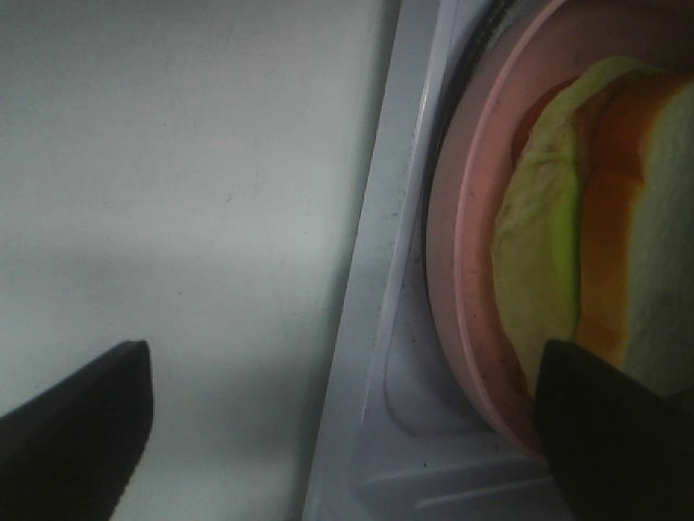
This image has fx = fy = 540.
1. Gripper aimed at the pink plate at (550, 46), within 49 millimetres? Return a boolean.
False
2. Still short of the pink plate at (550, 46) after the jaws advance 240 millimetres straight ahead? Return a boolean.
False
